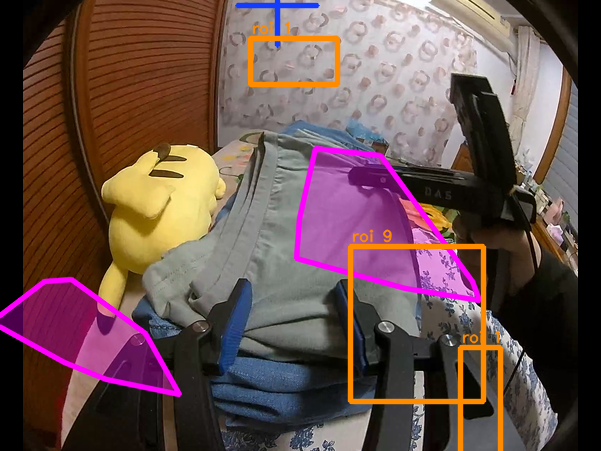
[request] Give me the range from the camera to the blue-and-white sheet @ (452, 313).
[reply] Roughly 213 mm.
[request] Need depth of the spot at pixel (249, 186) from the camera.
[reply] Roughly 167 mm.
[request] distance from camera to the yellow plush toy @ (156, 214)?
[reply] Roughly 300 mm.
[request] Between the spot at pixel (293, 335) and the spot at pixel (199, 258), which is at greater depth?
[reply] The spot at pixel (199, 258).
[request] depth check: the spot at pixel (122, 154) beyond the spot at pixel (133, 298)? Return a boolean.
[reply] True
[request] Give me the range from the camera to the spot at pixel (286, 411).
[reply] Roughly 80 mm.
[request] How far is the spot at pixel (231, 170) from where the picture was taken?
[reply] Roughly 764 mm.
